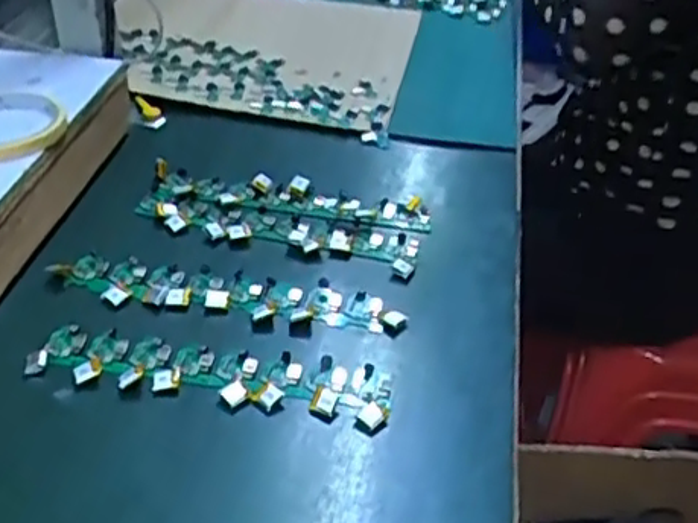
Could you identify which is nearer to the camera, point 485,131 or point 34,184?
point 34,184

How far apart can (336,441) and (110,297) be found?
19.7 cm

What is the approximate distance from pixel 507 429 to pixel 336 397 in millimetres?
104

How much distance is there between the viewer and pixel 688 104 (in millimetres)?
811

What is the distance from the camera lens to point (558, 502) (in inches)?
28.01

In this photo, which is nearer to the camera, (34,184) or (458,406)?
(458,406)

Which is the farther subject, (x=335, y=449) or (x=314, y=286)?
(x=314, y=286)

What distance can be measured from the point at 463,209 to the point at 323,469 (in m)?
0.281

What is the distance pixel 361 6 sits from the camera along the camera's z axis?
45.22 inches

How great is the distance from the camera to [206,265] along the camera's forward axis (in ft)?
1.969

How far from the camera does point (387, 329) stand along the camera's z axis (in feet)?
1.877

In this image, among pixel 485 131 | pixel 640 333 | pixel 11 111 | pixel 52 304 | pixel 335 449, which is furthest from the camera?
pixel 485 131

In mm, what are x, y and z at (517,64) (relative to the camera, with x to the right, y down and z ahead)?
(195, -228, 996)

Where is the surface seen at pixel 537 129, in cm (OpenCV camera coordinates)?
(51.1, -35.7, 234.1)

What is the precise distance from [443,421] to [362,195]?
1.105 feet

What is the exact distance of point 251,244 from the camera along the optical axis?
0.642 meters

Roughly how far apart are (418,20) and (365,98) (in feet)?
0.942

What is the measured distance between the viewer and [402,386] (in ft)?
1.725

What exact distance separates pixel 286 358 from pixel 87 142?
0.283 m

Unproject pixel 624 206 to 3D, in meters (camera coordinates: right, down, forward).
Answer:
(0.277, -0.056, 0.873)

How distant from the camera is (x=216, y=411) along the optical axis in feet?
1.681

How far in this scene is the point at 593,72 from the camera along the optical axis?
0.811 m

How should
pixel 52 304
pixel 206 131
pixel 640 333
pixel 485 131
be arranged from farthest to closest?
pixel 485 131 > pixel 640 333 > pixel 206 131 > pixel 52 304
